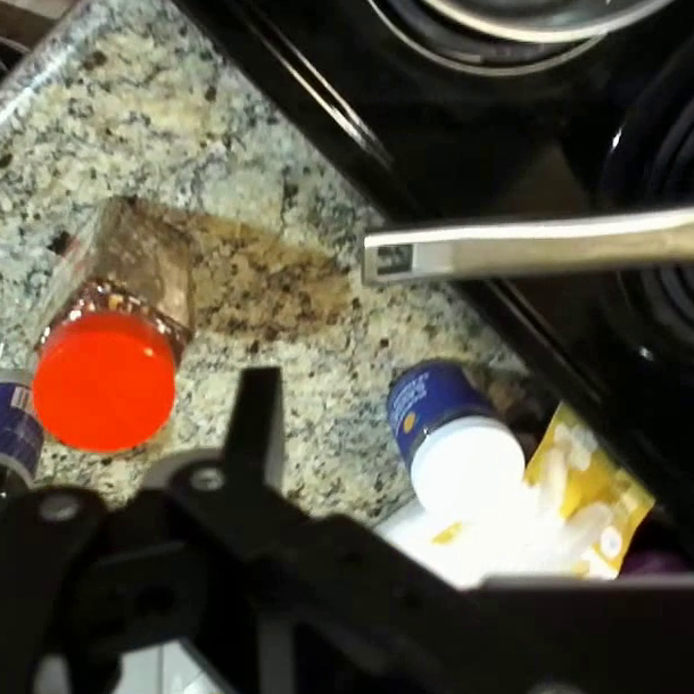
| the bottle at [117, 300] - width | 60 mm |
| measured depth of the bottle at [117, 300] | 352 mm |
